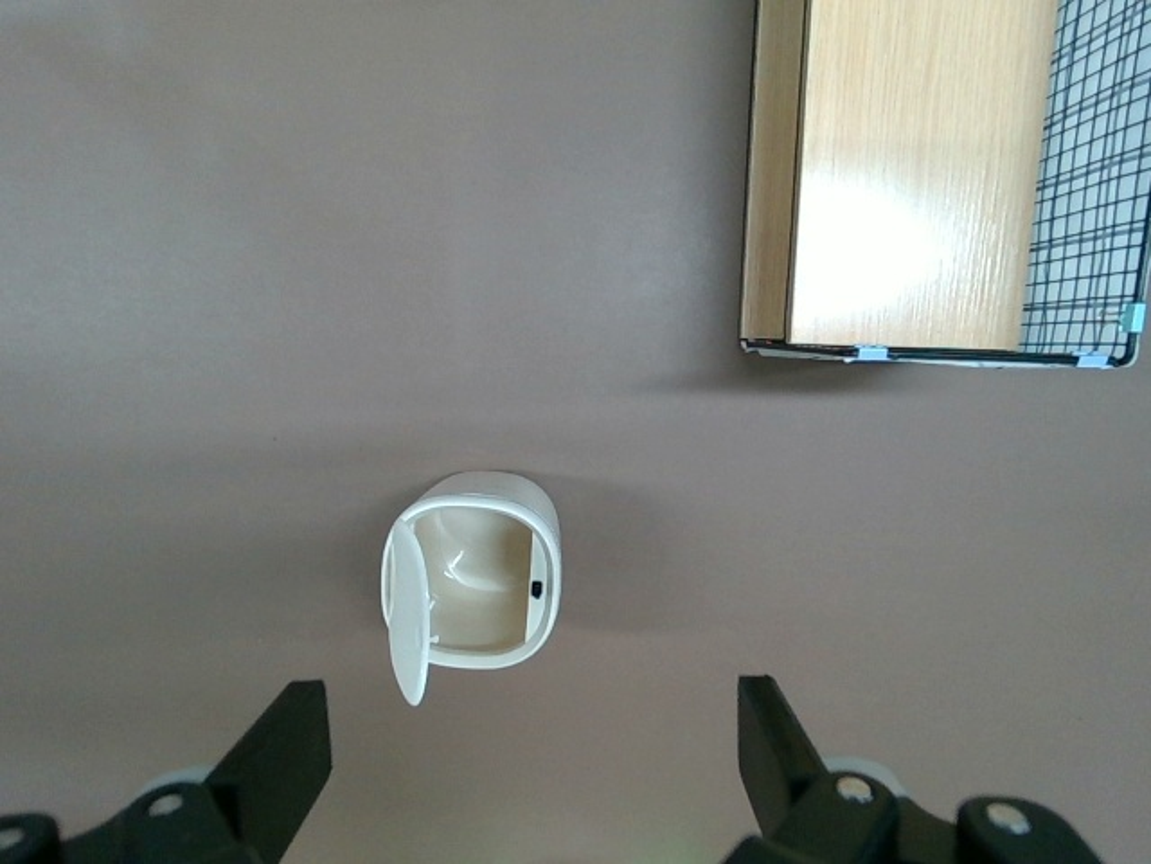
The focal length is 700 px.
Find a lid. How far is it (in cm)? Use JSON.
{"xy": [405, 571], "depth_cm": 51.3}
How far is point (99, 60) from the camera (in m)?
0.593
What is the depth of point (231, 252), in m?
0.615
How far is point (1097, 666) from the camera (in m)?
0.667
